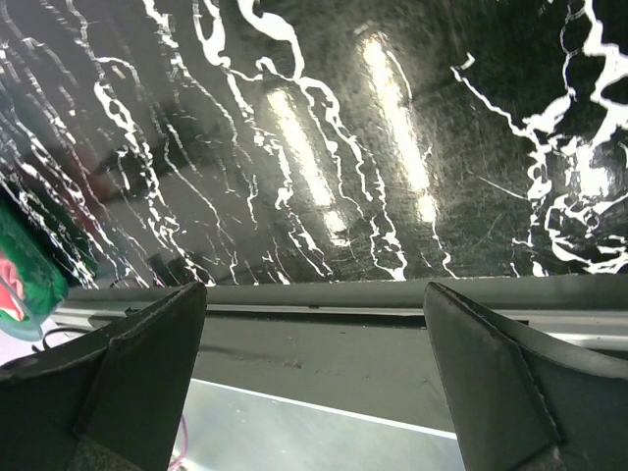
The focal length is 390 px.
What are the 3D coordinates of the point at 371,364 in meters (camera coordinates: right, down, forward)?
(0.046, 0.107, 0.328)

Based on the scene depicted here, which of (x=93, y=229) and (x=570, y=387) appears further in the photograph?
(x=93, y=229)

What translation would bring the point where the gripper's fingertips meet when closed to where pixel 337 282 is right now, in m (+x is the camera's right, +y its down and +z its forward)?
(0.016, 0.013, 0.146)

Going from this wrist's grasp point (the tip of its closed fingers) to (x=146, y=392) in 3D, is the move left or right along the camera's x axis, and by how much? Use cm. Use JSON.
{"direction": "left", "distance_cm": 4.2}

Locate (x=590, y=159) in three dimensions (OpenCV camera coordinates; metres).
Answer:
(0.121, -0.036, 0.169)

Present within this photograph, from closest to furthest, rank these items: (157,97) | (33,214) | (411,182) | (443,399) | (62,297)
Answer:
(411,182) → (157,97) → (443,399) → (33,214) → (62,297)

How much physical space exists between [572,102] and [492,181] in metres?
0.048

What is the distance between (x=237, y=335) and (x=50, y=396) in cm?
36.5

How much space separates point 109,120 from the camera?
318 millimetres

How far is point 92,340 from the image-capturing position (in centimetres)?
8.8

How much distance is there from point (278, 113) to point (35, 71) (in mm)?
249

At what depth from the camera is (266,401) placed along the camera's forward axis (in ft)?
1.563

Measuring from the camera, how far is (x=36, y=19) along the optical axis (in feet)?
0.956

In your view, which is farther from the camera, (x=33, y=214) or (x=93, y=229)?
(x=33, y=214)

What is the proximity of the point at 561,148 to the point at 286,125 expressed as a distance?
14.8cm

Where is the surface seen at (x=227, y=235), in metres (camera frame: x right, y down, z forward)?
(-0.077, -0.003, 0.329)

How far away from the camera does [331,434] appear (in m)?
0.442

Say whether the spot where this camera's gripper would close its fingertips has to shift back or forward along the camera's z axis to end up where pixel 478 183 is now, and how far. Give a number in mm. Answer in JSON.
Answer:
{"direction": "forward", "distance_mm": 50}

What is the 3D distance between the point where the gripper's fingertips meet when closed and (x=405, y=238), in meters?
0.111

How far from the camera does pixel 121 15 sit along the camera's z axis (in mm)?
250

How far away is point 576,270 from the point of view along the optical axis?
20.0 centimetres

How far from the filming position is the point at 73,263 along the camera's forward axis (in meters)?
0.540

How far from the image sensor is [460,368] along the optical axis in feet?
0.370

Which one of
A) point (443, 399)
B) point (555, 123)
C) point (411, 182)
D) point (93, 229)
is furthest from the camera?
point (93, 229)

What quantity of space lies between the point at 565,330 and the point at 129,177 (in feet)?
1.187

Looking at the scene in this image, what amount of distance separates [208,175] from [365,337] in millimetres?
179

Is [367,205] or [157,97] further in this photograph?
[157,97]
